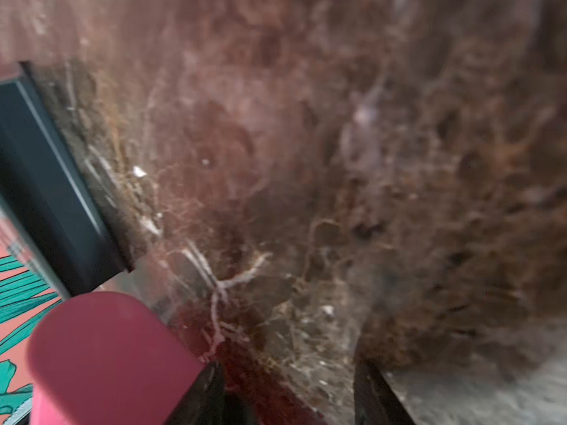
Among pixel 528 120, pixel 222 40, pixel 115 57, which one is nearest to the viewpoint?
pixel 528 120

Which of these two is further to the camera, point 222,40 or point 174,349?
point 174,349

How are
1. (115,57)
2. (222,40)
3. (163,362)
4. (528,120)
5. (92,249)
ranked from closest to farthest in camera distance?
1. (528,120)
2. (222,40)
3. (115,57)
4. (163,362)
5. (92,249)

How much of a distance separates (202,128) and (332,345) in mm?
83

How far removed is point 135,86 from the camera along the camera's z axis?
0.317ft

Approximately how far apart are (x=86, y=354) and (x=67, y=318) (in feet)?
0.058

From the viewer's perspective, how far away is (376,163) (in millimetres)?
61

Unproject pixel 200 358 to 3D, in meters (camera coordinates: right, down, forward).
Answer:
(-0.059, 0.097, 0.198)

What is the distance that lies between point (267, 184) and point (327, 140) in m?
0.024

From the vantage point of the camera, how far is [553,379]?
2.40 inches

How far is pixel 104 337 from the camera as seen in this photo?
11.9 cm

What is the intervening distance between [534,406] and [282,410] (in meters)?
0.127

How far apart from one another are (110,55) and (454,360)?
138mm

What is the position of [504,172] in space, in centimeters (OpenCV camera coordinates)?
(3.9, -0.6, 4.9)

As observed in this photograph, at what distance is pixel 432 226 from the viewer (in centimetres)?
6.1

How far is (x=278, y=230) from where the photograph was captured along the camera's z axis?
0.295ft

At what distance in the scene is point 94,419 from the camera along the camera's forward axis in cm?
10.0

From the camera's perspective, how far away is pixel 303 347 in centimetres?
11.4

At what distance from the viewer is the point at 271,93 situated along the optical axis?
0.068 m

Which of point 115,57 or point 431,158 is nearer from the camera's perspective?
point 431,158

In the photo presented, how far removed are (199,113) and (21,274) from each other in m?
0.584

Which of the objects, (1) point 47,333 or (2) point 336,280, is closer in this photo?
(2) point 336,280

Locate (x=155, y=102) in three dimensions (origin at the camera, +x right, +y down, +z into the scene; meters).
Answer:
(-0.043, -0.034, 0.095)
